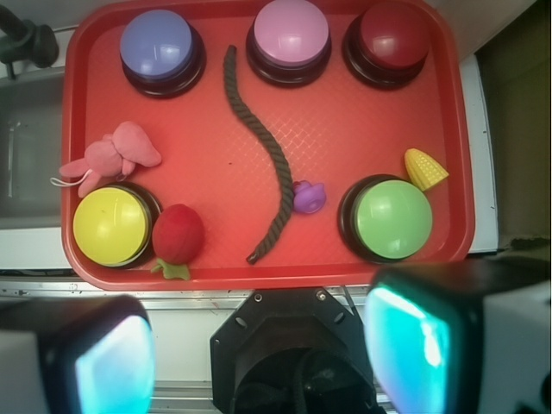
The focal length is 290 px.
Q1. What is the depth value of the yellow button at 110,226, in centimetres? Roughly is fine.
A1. 24 centimetres.

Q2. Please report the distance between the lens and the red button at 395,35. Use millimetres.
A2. 246 millimetres.

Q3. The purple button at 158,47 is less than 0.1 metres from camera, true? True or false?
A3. False.

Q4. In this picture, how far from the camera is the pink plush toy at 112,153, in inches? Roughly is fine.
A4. 10 inches.

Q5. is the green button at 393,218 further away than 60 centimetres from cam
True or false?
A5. False.

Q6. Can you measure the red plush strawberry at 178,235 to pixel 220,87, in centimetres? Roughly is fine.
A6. 15 centimetres.

